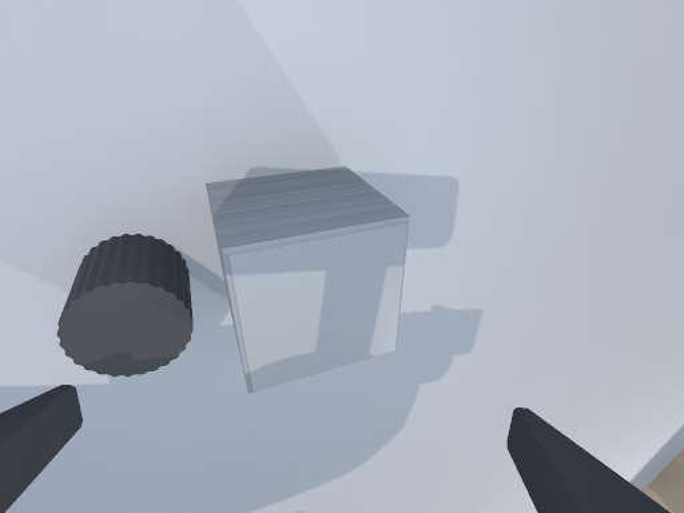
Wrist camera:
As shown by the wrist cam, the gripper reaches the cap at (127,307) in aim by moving up.
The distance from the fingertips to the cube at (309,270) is 3.1 centimeters.
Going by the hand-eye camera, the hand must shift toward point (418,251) up.
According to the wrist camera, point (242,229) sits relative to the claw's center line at 3.7 centimeters up.
